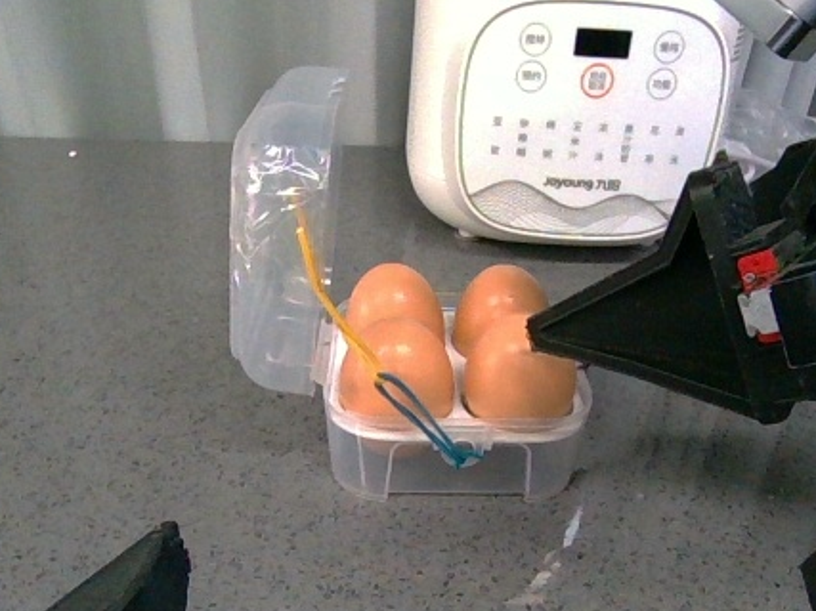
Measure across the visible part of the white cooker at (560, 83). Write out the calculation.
Real size ≈ 19.1 cm
Opposite edges: (413, 83), (736, 83)
Size in the image = 736 - 413 = 323 px
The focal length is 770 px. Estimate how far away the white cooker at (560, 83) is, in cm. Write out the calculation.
Depth = focal length × real size / size in the image = 770 × 19.1 / 323 = 45.5 cm
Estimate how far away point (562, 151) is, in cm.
44.6
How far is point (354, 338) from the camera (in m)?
0.268
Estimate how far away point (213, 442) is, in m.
0.316
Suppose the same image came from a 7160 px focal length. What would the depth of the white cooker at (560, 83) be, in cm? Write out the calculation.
Depth = focal length × real size / size in the image = 7160 × 19.1 / 323 = 423.4 cm
